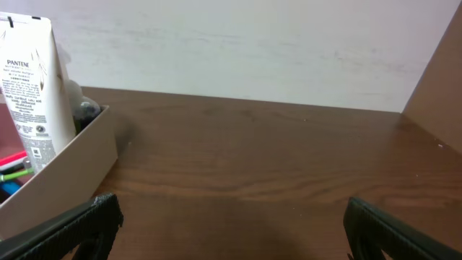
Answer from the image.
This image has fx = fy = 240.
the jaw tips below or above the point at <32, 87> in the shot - below
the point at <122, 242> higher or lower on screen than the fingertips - lower
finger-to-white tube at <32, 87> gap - 22.9cm
